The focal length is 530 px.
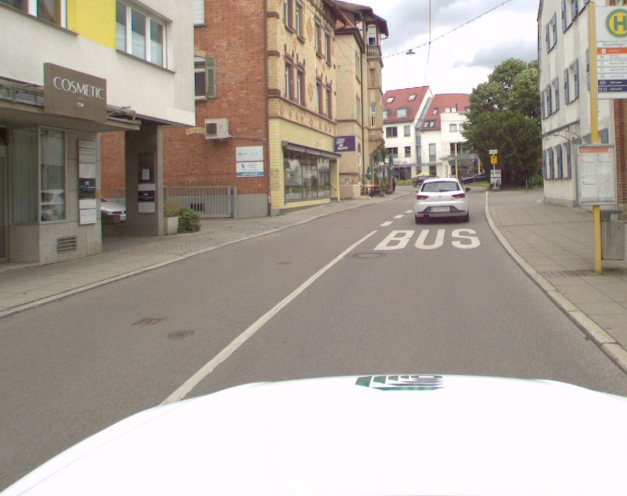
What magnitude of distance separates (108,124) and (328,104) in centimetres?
2117

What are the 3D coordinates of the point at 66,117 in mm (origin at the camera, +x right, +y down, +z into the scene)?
(-4162, -2252, 9628)

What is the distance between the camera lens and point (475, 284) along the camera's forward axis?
7.23 meters

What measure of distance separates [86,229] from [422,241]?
7153 millimetres

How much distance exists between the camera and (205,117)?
23.1 m

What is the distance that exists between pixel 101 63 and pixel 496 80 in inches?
2038

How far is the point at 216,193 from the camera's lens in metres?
23.3

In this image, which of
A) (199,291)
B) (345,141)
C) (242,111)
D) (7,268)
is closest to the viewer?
(199,291)

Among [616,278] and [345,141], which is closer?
[616,278]

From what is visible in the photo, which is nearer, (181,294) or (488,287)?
(488,287)

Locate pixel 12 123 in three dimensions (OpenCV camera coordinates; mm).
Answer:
(-5515, -2350, 10664)

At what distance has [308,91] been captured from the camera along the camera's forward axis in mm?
26308

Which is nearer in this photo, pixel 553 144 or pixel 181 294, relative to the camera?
pixel 181 294

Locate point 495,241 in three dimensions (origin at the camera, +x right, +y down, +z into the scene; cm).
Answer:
(414, -13, 1165)

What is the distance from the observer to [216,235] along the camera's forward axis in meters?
15.7

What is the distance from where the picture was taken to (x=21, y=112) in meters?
8.99

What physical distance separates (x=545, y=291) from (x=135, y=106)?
34.2ft

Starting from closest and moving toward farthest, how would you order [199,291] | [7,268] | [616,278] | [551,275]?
1. [616,278]
2. [551,275]
3. [199,291]
4. [7,268]

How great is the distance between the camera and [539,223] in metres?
14.1

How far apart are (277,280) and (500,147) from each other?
3521 cm

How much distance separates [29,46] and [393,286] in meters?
7.81

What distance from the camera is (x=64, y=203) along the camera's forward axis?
11193 millimetres

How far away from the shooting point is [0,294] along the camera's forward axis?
8.22m
